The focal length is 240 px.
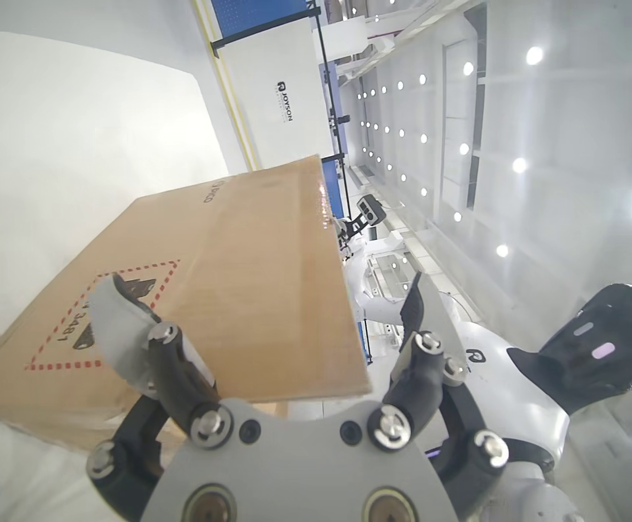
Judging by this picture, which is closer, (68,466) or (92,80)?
(68,466)

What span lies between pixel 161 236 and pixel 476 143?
19.842ft

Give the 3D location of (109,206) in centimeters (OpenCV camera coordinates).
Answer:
(-25.2, -7.7, 29.8)

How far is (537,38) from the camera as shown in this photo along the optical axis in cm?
298.0

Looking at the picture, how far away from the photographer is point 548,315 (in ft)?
12.189

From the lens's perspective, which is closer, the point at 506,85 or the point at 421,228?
the point at 506,85

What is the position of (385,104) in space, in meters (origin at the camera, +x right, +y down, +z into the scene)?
(2.394, -4.612, 6.619)

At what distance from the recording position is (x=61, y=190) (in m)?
0.236

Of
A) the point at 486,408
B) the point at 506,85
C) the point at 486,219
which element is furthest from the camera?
the point at 486,219

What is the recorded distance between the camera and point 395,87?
20.485 ft

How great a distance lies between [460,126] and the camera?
15.471ft

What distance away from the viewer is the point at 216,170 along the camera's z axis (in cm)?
64.4

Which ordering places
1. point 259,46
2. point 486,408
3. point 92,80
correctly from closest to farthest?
1. point 92,80
2. point 486,408
3. point 259,46

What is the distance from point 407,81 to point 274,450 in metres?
7.940

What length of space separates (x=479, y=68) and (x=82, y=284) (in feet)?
20.582

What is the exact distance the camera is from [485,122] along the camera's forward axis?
417.6 cm

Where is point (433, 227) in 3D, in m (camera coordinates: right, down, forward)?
(3.417, -0.986, 6.061)

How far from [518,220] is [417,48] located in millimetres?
4609

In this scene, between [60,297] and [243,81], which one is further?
[243,81]

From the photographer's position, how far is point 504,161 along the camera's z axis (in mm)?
4013

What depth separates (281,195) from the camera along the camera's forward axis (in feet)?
0.827

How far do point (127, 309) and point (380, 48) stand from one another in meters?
7.397

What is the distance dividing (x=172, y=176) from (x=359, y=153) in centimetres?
811.7
